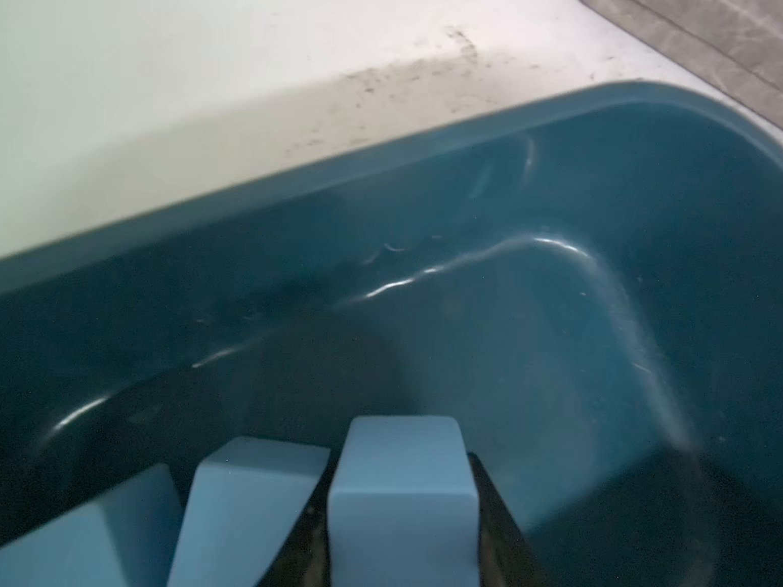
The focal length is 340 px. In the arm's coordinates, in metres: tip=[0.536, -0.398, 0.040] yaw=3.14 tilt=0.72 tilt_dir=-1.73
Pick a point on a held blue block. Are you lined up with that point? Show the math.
Held blue block: at (402, 498)
Spot straight below the gripper: (406, 471)
Offset right in the image ≈ -0.004 m
Offset up in the image ≈ 0.002 m
Image right, in the arm's axes = (cos(yaw), sin(yaw)) = (cos(3.14), sin(3.14)) = (-1.000, 0.002)
Image up, in the arm's axes = (-sin(yaw), cos(yaw)) = (-0.002, -1.000)
Move = offset right × image right + offset up × image up = -0.004 × (-1.000, 0.002) + 0.002 × (-0.002, -1.000) = (0.004, -0.002) m
Goal = tip + move = (0.536, -0.398) + (0.004, -0.002) = (0.540, -0.400) m
Length of the move = √(0.004² + (-0.002)²) = 0.004 m
Lined up (within 0.02 m)? 0.004 < 0.02, so yes
